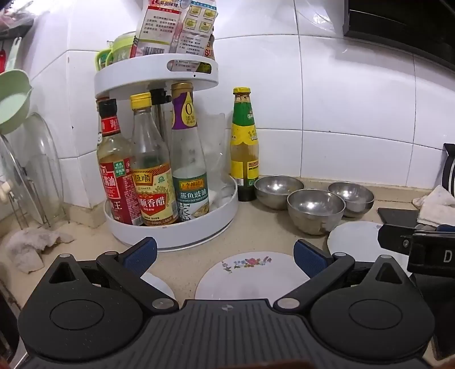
### The larger steel bowl at column 316, row 217 is fixed in place; which horizontal direction should the tall sauce bottle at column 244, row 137 be shifted to reach it?
Right.

### If the smaller steel bowl at column 353, row 195 were picked up and set down at the tall sauce bottle, which way would it have moved across the image: left or right?
Left.

### Vertical direction only, in the image: which way is the tall sauce bottle from the smaller steel bowl at column 353, row 195, up or down?
Up.

### In image coordinates, must the larger steel bowl at column 316, row 217 move up or down to reach the tall sauce bottle?
Up.

